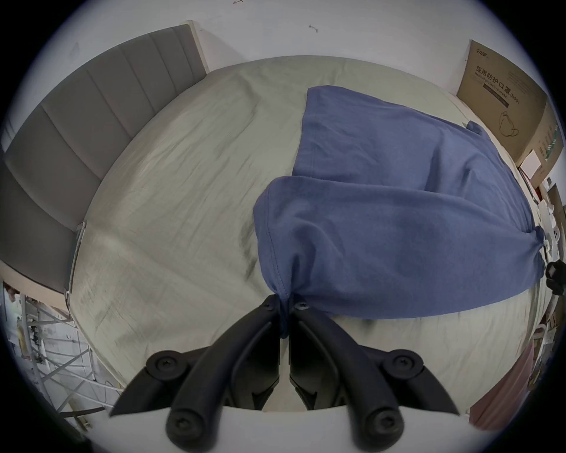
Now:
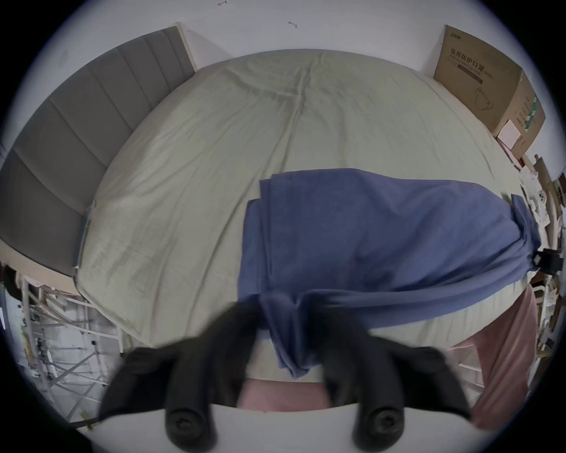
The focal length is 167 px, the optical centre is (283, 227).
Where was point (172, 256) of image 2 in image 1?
[159, 334]
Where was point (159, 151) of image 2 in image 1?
[149, 175]
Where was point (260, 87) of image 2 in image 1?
[273, 99]
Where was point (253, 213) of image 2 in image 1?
hidden
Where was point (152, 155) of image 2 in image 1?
[142, 180]
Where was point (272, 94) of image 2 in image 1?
[288, 109]
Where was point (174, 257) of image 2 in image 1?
[161, 337]
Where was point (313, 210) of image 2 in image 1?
hidden
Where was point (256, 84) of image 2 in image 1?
[269, 94]
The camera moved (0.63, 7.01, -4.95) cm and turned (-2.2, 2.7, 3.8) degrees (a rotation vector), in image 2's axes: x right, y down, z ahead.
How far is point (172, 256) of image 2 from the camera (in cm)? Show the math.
Same point in image 1: (159, 334)
Lens distortion: too large to triangulate
Depth by eye ~ 15.2 cm
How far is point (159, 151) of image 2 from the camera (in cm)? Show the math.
Same point in image 1: (149, 175)
Lens distortion: too large to triangulate
Depth by eye ~ 24.3 cm
